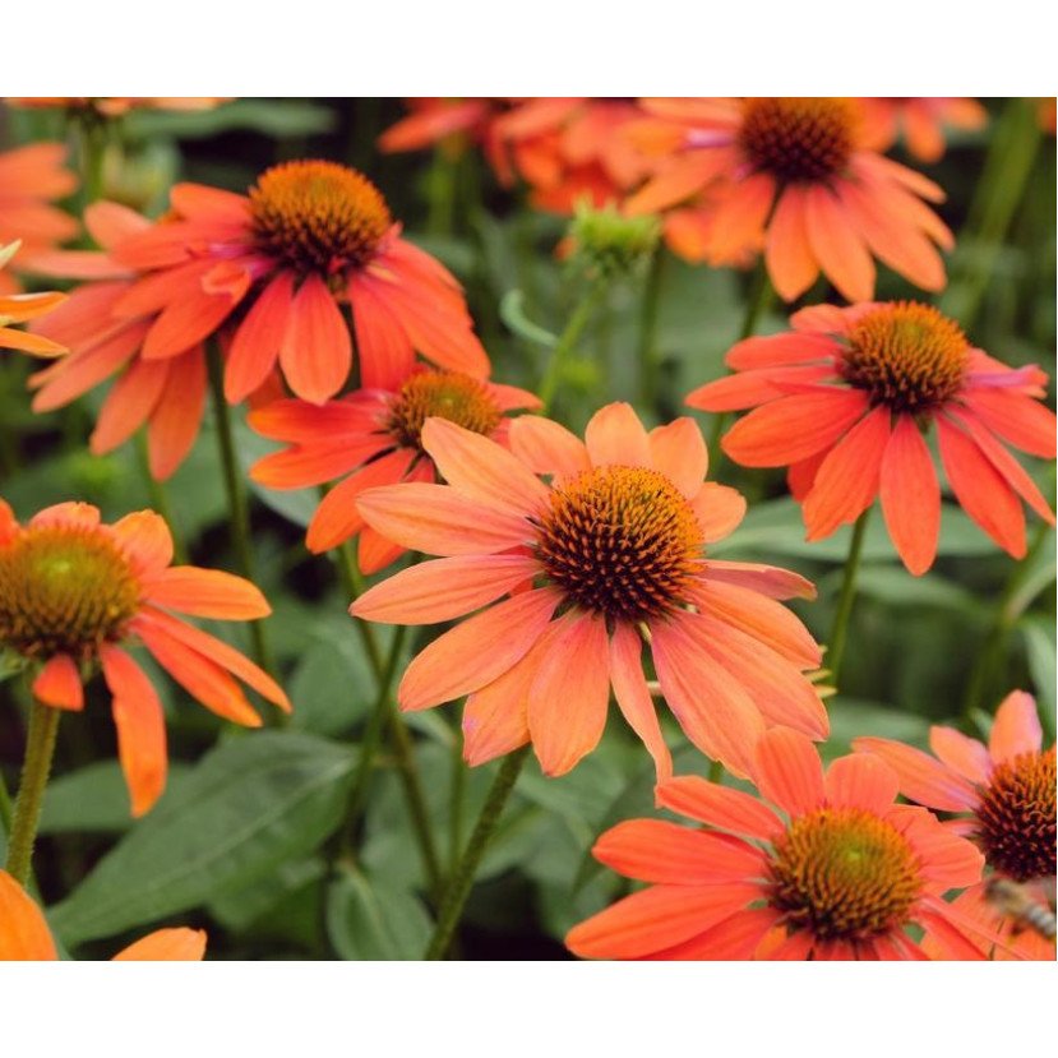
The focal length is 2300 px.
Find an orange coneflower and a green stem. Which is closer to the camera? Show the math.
Orange coneflower: at (590, 592), depth ≈ 42.5 cm
Green stem: at (235, 495), depth ≈ 50.7 cm
Comparison: 42.5 < 50.7
Closer to the camera: orange coneflower
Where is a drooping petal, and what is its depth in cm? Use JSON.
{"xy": [657, 919], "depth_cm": 40.4}
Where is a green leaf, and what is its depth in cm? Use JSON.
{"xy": [215, 834], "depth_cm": 50.0}
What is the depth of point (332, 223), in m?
0.492
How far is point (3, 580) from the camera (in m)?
0.391
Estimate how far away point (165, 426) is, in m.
0.504
